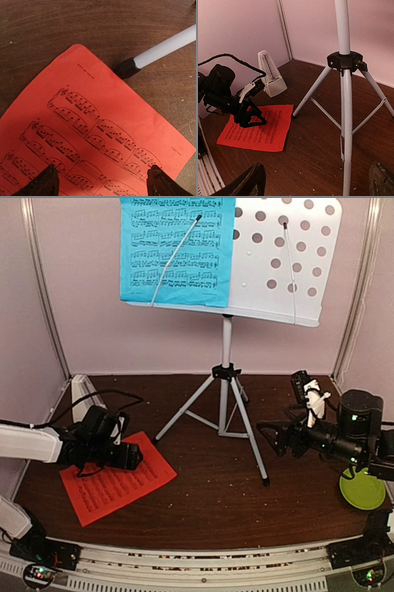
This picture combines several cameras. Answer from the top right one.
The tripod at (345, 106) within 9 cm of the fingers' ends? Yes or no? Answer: no
